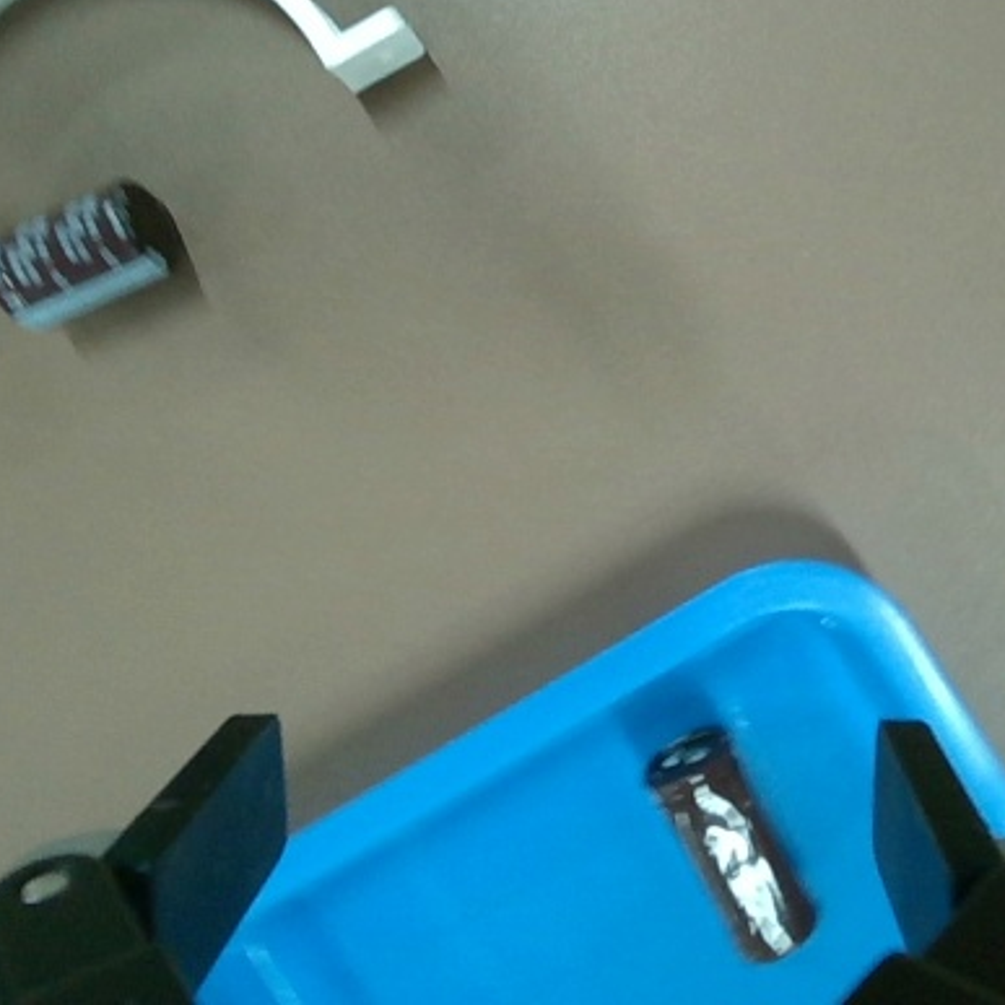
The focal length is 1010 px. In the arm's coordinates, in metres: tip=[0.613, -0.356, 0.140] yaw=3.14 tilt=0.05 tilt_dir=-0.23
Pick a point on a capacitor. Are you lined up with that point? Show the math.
Capacitor: pixel (731, 871)
Where the gripper would land: (634, 559)
Offset right in the image ≈ 0.027 m
Offset up in the image ≈ -0.084 m
Image right, in the arm's axes = (cos(yaw), sin(yaw)) = (cos(3.14), sin(3.14)) = (-1.000, 0.002)
Image up, in the arm's axes = (-sin(yaw), cos(yaw)) = (-0.002, -1.000)
Move = offset right × image right + offset up × image up = 0.027 × (-1.000, 0.002) + (-0.084) × (-0.002, -1.000) = (-0.027, 0.084) m
New position = tip + move = (0.613, -0.356) + (-0.027, 0.084) = (0.586, -0.272) m
Distance to move = √((-0.027)² + 0.084²) = 0.088 m
Lined up (within 0.02 m)? 0.088 ≥ 0.02, so no
